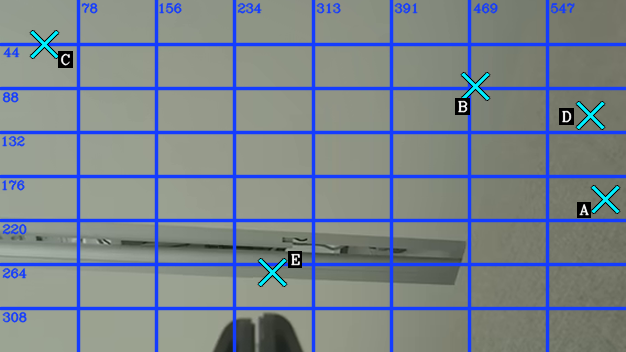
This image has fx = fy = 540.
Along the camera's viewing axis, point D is 27 cm out.
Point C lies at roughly 63 cm from the camera.
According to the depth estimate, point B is 70 cm from the camera.
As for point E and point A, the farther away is point E.
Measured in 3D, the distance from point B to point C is 51 cm.
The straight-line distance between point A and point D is 4 cm.
